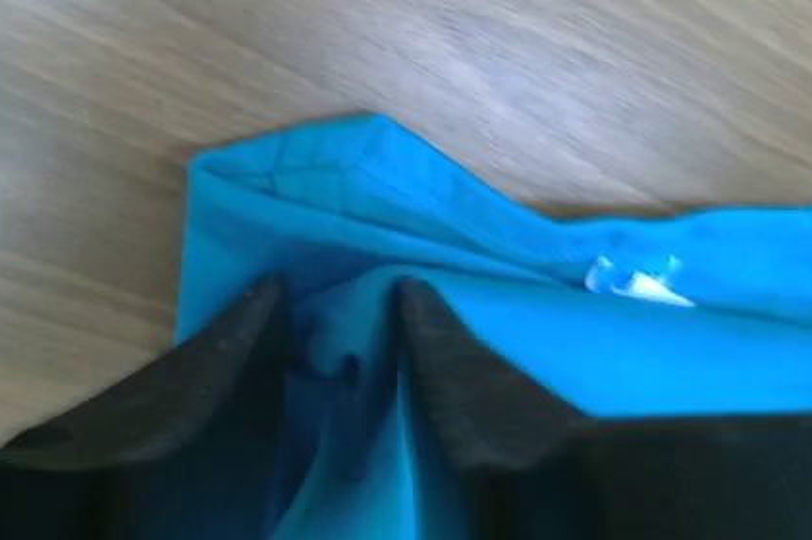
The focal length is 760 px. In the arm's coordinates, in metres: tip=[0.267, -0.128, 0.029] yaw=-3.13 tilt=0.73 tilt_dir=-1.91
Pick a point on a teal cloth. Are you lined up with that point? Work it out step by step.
Teal cloth: pixel (676, 338)
Going straight down, the gripper lands at: (341, 292)
Gap right in the picture ~ 0.082 m
Gap up in the picture ~ -0.021 m
Picture right, in the arm's axes = (cos(yaw), sin(yaw)) = (cos(-3.13), sin(-3.13)) = (-1.000, -0.012)
Picture up, in the arm's axes = (-sin(yaw), cos(yaw)) = (0.012, -1.000)
Move = gap right * picture right + gap up * picture up = 0.082 * (-1.000, -0.012) + (-0.021) * (0.012, -1.000) = (-0.082, 0.020) m
New position = tip + move = (0.267, -0.128) + (-0.082, 0.020) = (0.185, -0.108) m
Length of the move = sqrt((-0.082)**2 + 0.020**2) = 0.084 m
Lined up (within 0.02 m)? 0.084 >= 0.02, so no
